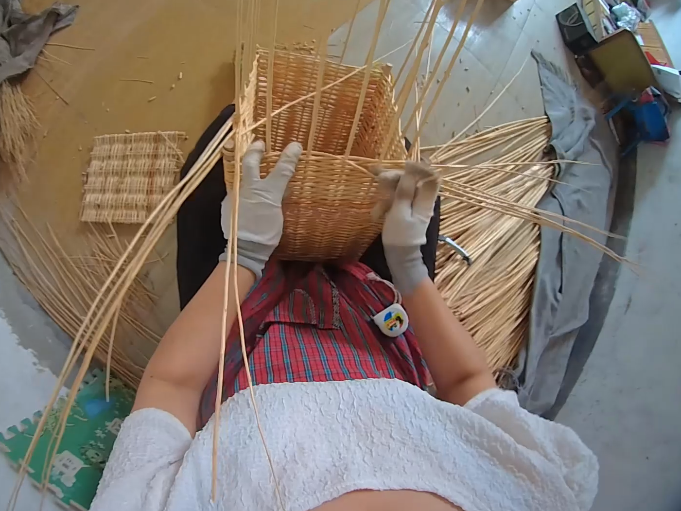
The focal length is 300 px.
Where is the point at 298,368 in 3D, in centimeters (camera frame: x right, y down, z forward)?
(-5.3, 15.2, 38.0)

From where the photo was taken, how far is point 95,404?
1.655ft

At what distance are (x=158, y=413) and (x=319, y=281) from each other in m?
0.355

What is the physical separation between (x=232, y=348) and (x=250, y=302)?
0.081m

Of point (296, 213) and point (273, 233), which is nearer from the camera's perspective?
point (273, 233)

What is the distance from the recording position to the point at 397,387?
11.08 inches

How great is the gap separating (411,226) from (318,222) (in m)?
0.214

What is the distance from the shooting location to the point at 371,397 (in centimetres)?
26.5

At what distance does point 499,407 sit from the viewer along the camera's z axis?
248mm

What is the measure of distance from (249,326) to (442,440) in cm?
33.3

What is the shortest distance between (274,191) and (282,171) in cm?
2.9

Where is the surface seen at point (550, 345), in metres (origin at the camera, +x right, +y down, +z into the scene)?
(0.913, 0.391, 1.012)

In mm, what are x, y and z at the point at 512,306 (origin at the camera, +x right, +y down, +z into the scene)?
(639, 191, 961)

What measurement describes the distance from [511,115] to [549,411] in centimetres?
124.4

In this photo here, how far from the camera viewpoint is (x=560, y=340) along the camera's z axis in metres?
1.061

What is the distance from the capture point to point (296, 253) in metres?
0.647

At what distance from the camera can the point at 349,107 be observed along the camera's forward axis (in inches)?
25.15

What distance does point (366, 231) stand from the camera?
58.5 cm

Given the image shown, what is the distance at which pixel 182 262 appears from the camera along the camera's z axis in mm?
461
